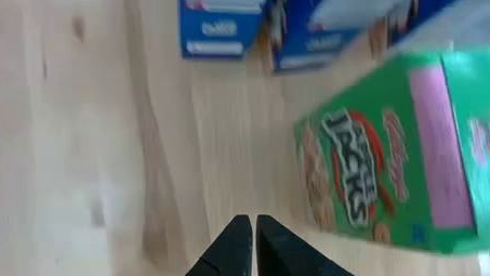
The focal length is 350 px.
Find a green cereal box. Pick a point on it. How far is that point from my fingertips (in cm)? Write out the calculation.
Where the fingertips would meet: pixel (261, 234), depth ≈ 10.9 cm
Green cereal box: pixel (409, 156), depth ≈ 12.4 cm
Forward = object depth - fingertip depth = 12.4 - 10.9 = 1.5 cm
Right of the fingertips ≈ 5.4 cm
Down from the fingertips ≈ -2.5 cm
Distance = √(forward² + right² + down²) = √(1.5² + 5.4² + (-2.5)²) = 6.1 cm
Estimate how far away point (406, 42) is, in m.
0.229
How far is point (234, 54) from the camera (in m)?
0.227
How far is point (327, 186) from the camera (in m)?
0.200
